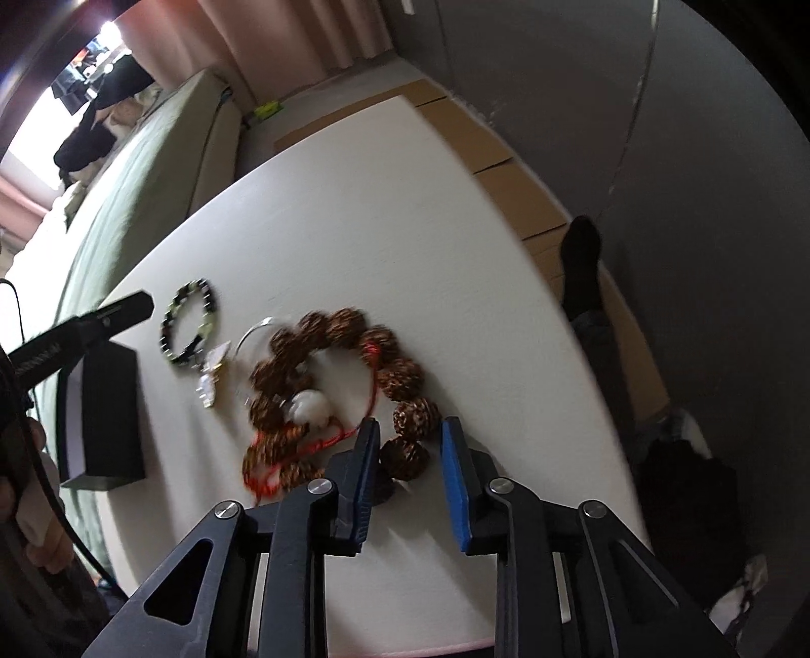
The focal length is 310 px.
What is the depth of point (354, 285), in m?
0.15
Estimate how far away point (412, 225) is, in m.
0.15
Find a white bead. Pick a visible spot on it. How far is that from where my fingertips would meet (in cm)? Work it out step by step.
Where the fingertips would meet: pixel (411, 434), depth ≈ 12.9 cm
White bead: pixel (310, 407), depth ≈ 13.0 cm
Ahead = object depth − fingertip depth = 13.0 − 12.9 = 0.1 cm
Right of the fingertips ≈ -4.4 cm
Down from the fingertips ≈ -1.1 cm
Straight-line distance = √(ahead² + right² + down²) = √(0.1² + (-4.4)² + (-1.1)²) = 4.5 cm
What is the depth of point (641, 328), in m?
0.49
